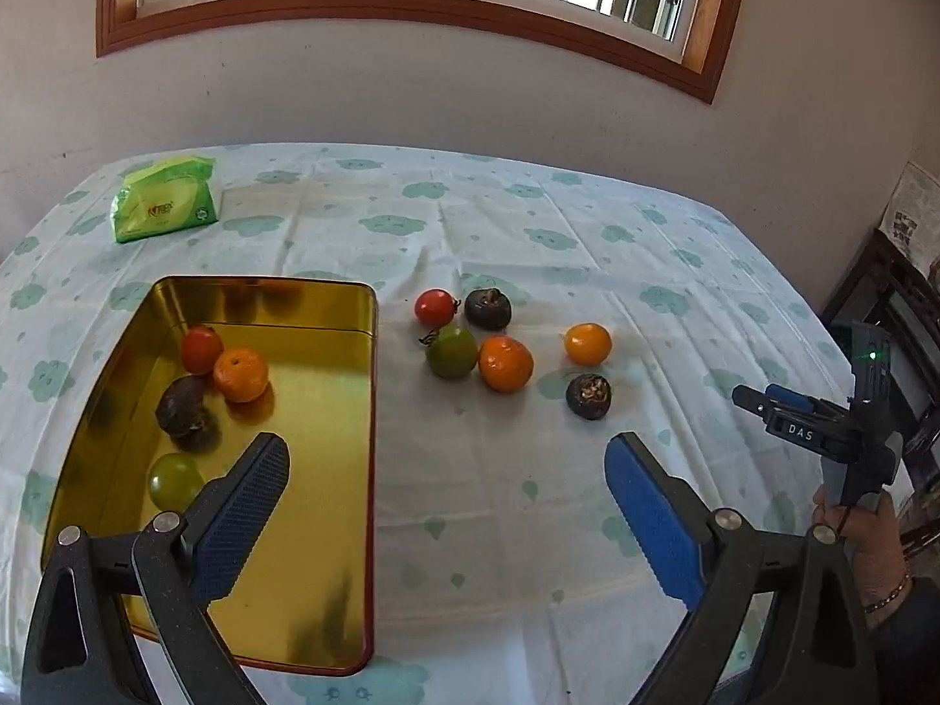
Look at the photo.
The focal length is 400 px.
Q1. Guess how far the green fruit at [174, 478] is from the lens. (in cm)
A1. 16

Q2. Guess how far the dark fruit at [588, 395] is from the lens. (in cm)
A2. 27

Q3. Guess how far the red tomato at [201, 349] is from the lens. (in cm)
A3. 23

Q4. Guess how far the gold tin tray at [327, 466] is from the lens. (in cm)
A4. 22

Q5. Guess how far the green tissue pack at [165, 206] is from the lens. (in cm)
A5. 35

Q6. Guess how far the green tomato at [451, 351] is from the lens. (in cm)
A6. 27

